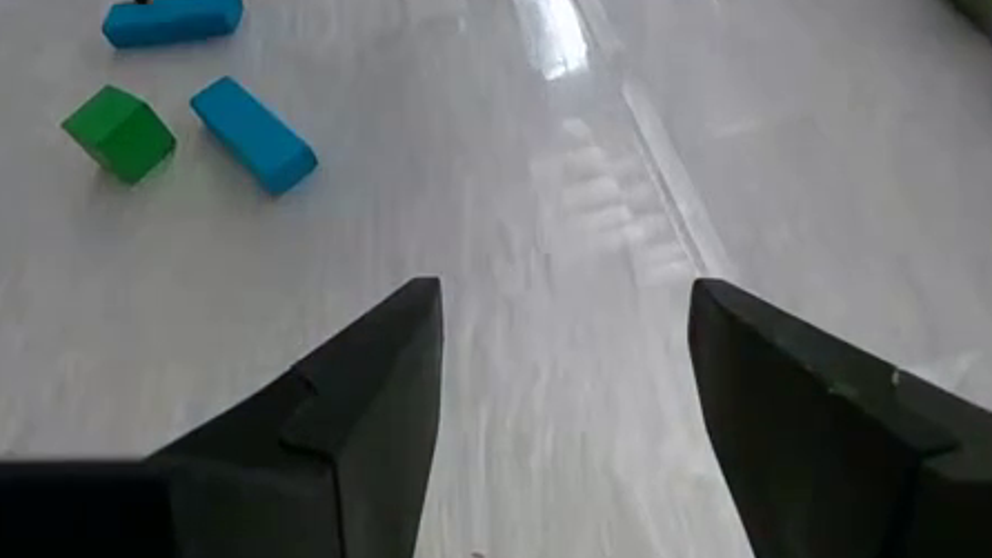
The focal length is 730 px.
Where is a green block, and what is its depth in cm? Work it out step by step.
Position in the image: (114, 125)
Opposite edges: (89, 100), (155, 166)
Size in pixels = √((155 − 89)² + (166 − 100)²) = 93 px
Real size ≈ 4.1 cm
Distance from the camera = focal length × real size / size in pixels = 730 × 4.1 / 93 = 32.2 cm
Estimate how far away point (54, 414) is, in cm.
27.7
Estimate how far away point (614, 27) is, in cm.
35.1
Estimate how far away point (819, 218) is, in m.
0.266
